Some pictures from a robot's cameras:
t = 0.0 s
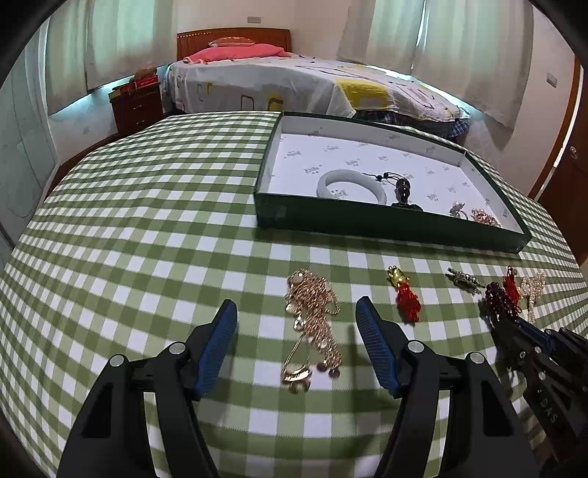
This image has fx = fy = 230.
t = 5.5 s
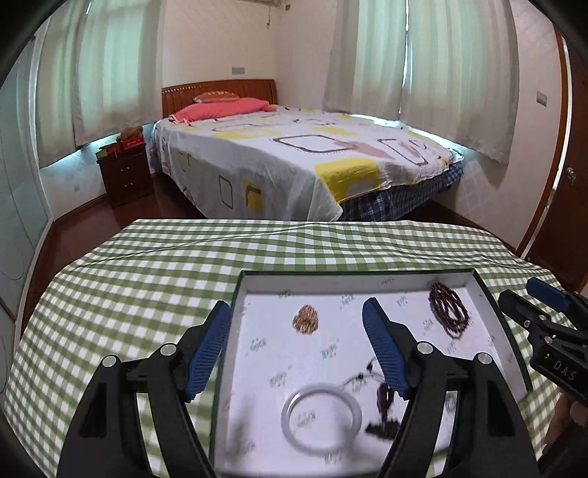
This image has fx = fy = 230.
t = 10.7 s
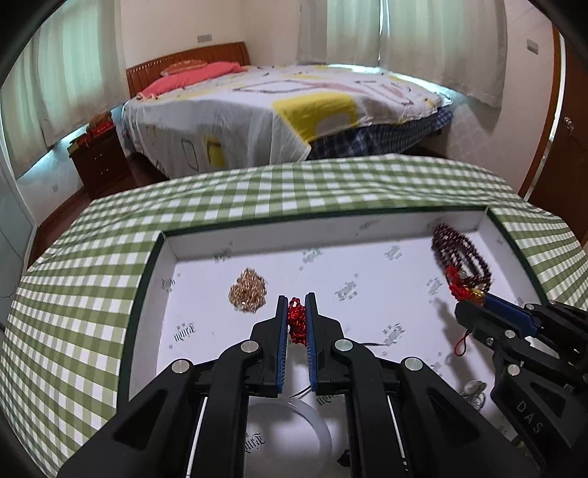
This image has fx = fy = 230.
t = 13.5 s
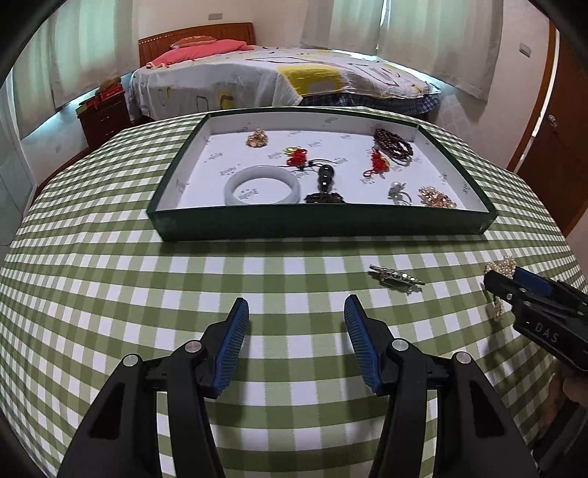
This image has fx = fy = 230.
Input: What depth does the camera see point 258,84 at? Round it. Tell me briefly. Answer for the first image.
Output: Point 258,84 appears at a camera distance of 61cm.
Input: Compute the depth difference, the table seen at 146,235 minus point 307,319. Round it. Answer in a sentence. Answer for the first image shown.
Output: The distance from the camera to the table seen at 146,235 exceeds that to point 307,319 by 3cm.
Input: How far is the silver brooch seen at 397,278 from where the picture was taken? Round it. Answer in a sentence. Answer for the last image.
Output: From the lens, the silver brooch seen at 397,278 is about 15cm away.
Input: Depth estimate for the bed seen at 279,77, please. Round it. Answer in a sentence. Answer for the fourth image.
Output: Seen from the camera, the bed seen at 279,77 lies at a depth of 41cm.
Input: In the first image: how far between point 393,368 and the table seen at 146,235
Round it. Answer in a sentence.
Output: The vector from point 393,368 to the table seen at 146,235 has a length of 20cm.
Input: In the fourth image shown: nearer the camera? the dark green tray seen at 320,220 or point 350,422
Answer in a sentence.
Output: Between the dark green tray seen at 320,220 and point 350,422, the one that comes first in depth is point 350,422.
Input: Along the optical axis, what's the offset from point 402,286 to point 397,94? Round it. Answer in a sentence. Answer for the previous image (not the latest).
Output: The camera's distance to point 397,94 is greater than its distance to point 402,286 by 56cm.
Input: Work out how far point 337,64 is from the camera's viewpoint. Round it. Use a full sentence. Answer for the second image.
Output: The distance from the camera to point 337,64 comes out to 150cm.
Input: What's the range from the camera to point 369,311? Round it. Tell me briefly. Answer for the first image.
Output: Looking through the camera, point 369,311 is about 10cm away.
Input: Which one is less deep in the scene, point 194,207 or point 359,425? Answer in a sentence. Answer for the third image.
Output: In the depth comparison of point 194,207 and point 359,425, the closer one is point 359,425.
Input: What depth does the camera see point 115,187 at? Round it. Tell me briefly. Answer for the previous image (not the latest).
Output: The scene depth at point 115,187 is 135cm.
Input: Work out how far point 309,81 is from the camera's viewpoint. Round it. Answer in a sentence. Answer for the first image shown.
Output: Seen from the camera, point 309,81 lies at a depth of 47cm.
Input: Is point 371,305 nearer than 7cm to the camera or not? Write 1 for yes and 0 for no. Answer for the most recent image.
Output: 0
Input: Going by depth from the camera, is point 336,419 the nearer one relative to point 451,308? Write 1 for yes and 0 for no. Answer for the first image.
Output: 1
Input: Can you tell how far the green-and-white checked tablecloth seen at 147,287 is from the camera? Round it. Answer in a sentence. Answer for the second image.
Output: The green-and-white checked tablecloth seen at 147,287 appears at a camera distance of 26cm.
